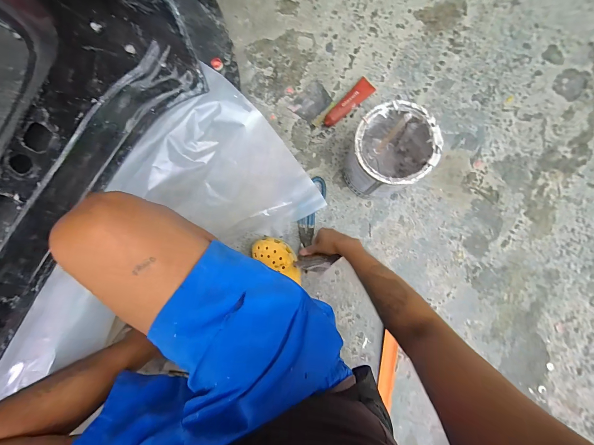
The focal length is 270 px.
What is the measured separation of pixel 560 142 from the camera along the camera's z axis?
670mm

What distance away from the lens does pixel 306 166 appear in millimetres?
727

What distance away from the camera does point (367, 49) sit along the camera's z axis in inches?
28.34

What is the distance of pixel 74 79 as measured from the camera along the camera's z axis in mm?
438

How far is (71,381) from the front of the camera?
1.396ft

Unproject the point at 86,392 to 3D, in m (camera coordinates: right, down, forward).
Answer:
(-0.345, 0.277, 0.434)

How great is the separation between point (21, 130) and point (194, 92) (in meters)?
0.278

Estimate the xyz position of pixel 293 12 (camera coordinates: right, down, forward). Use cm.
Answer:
(-0.9, -58.2, 73.6)

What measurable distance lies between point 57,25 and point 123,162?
0.752 ft

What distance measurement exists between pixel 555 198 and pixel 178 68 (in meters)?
0.908

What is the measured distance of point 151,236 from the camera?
0.296 meters

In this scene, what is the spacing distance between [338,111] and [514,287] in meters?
0.639

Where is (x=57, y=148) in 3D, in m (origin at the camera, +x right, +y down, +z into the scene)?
(-0.399, -0.124, 0.443)

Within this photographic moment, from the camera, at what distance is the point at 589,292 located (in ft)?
2.177

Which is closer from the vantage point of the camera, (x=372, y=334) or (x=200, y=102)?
(x=200, y=102)

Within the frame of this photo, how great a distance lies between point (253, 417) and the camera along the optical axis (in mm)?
307

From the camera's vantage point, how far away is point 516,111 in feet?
2.244

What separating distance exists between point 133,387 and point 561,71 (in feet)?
3.885

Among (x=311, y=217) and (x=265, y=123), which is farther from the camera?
(x=311, y=217)

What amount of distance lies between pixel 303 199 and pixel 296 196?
0.028 m

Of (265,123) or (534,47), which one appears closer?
(265,123)
